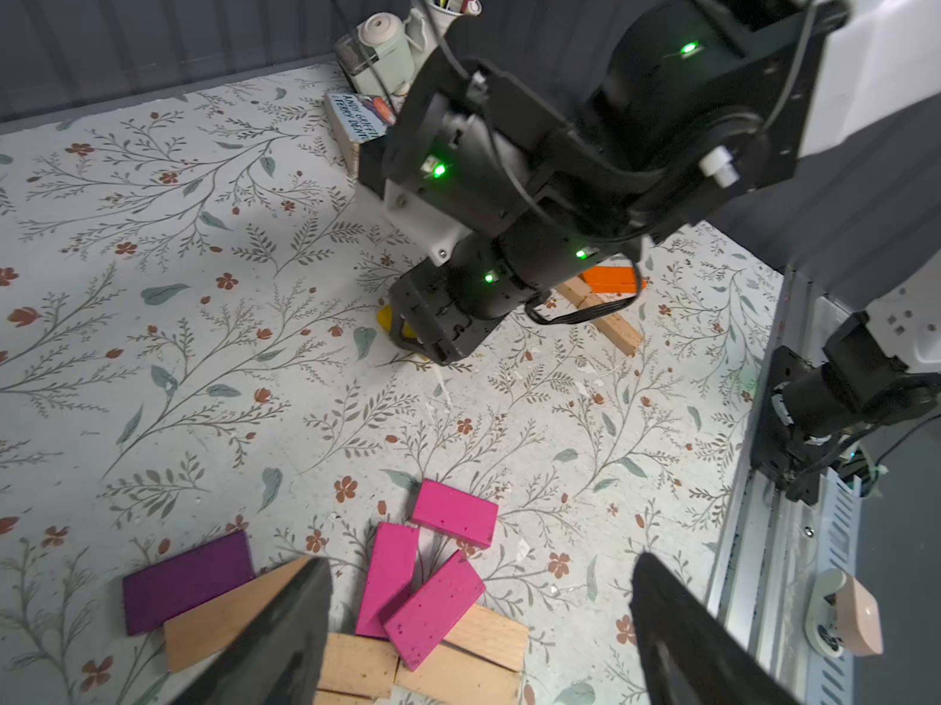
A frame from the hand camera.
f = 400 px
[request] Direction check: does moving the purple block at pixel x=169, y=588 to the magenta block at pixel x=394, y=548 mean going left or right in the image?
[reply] Right.
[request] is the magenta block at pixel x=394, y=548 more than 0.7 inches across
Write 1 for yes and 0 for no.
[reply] 1
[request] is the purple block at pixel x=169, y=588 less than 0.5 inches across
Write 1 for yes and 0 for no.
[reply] 0
